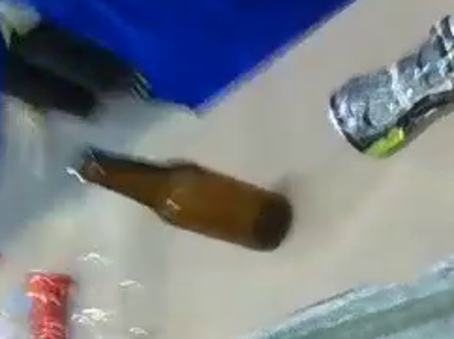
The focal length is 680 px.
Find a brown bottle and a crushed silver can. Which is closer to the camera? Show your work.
Brown bottle: pixel (203, 201), depth: about 52.6 cm
Crushed silver can: pixel (381, 107), depth: about 47.4 cm
Comparison: 47.4 < 52.6
Closer: crushed silver can
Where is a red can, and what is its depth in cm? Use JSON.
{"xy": [49, 289], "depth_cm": 85.2}
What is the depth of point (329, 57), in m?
0.590
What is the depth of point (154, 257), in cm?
72.8
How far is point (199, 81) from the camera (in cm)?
71.4
